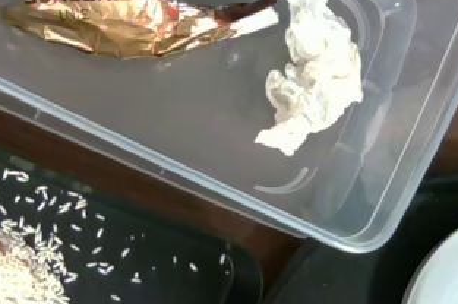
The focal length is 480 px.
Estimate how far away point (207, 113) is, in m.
0.314
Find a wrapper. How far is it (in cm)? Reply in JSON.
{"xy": [109, 22], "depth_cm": 27.9}
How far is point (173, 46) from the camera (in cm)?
28.9
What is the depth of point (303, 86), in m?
0.284
